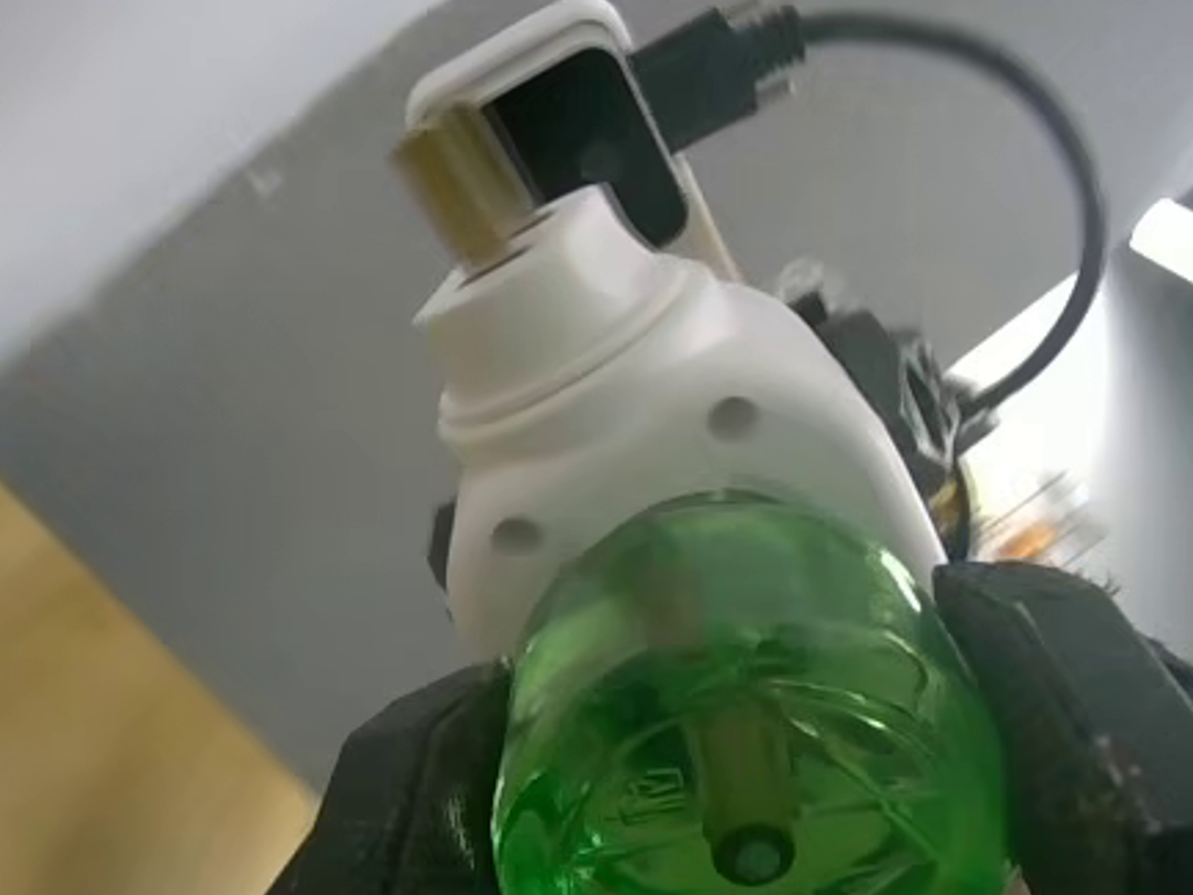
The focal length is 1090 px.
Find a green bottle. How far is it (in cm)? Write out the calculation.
Pixel: (748, 805)
Opposite edges: (502, 768), (998, 768)
Size in the image = 998 - 502 = 496 px
Physical size ≈ 4.0 cm
Depth = focal length × physical size / size in the image = 1090 × 4.0 / 496 = 8.8 cm
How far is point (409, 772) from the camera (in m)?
0.085
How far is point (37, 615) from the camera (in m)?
0.426
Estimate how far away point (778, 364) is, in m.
0.109
